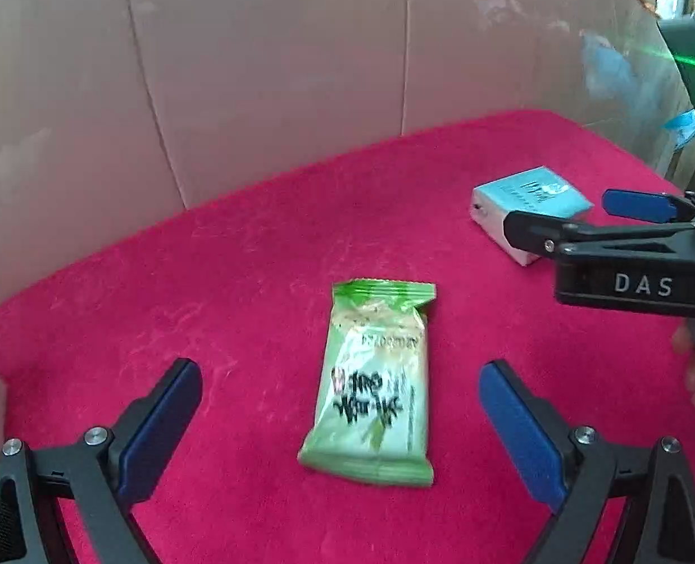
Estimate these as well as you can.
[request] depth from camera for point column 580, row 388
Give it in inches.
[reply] 5.0 in
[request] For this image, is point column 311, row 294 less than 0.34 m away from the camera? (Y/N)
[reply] Y
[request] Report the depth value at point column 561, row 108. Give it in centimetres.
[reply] 41.7 cm
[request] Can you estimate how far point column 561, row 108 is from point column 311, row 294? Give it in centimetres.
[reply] 51.4 cm
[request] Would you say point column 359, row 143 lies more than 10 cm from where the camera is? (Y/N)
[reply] Y
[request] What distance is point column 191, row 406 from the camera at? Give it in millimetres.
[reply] 98 mm
